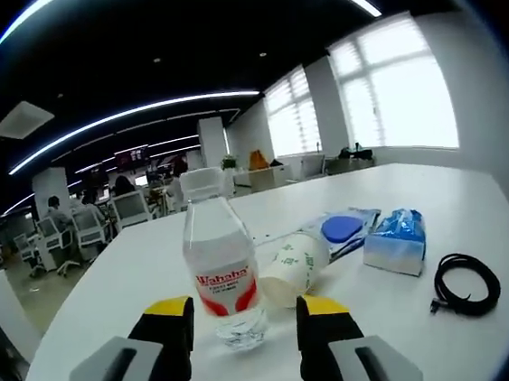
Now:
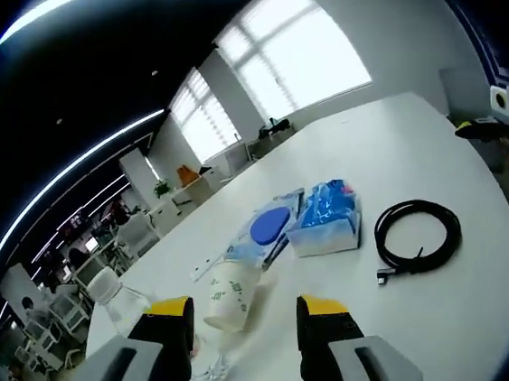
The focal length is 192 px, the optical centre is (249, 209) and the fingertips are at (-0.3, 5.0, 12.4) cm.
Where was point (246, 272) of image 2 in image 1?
[320, 252]
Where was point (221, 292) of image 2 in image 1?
[293, 259]
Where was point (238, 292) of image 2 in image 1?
[309, 267]
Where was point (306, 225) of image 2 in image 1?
[387, 233]
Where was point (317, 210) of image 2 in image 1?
[402, 224]
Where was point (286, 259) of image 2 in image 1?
[352, 261]
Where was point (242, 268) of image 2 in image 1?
[318, 247]
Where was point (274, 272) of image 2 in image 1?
[338, 267]
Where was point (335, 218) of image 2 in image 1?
[414, 239]
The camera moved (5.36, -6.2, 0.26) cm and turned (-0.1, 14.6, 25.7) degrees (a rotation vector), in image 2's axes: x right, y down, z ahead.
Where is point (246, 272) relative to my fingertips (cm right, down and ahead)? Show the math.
Same point in image 1: (320, 252)
Lens distortion: small
Corrected for the turn = (320, 252) rotated by (0.1, -14.6, -25.7) degrees = (280, 226)
Shift in y = 226 − 272 = -46 px
Pixels from centre = 226 − 209 = 17 px
Depth = (focal length × move down − pixels from centre × move ahead) ÷ shift = (192 × (-6.2) − 17 × 0.26) ÷ (-46) = (-1190.4 − 4.42) ÷ (-46) = -1194.82 ÷ (-46) = 26.0 cm
Right of the camera ≈ -0.4 cm
Down from the camera ≈ 8.9 cm
From the fingertips = (right, down, depth) − fingertips = (-0.4, 8.9, 26.0) − (-0.3, 5.0, 12.4) = (-0.1, 3.9, 13.6) cm
Would closing now pinch that exact spot? no
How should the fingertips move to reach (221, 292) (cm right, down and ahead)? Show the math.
Same point in image 1: (293, 259)
Lens distortion: too large to triangulate
Estimated depth ≈ 22.1 cm
Right of the camera ≈ -3.5 cm
Down from the camera ≈ 10.5 cm
From the fingertips = (right, down, depth) − fingertips = (-3.5, 10.5, 22.1) − (-0.3, 5.0, 12.4) = (-3.2, 5.5, 9.7) cm
Would closing now pinch that exact spot? no
